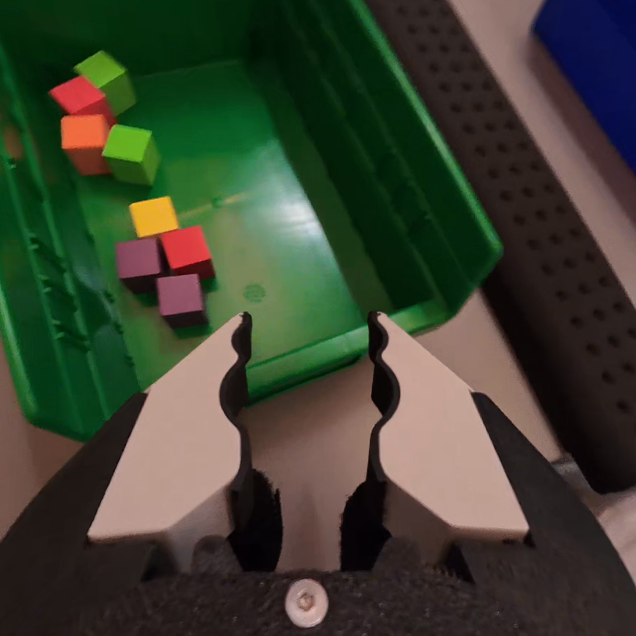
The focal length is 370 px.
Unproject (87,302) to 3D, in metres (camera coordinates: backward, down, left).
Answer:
(-0.202, -0.007, 0.128)

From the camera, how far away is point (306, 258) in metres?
0.275

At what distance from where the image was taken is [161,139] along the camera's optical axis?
11.47 inches

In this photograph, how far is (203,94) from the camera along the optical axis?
0.313 m

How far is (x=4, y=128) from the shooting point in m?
0.197

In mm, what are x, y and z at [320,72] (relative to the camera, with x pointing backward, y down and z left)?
(-274, -170, -1)

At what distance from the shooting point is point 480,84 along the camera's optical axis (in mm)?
333

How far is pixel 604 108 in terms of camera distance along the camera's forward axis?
1.189 ft

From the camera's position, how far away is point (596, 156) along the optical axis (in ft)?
1.172

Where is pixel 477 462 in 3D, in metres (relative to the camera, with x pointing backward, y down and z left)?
(-0.073, 0.030, -0.032)

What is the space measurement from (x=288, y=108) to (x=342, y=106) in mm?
78

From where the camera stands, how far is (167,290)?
0.226 meters

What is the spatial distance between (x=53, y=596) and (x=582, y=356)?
299 millimetres

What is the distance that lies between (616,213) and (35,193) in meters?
0.440

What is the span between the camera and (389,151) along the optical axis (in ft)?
0.747
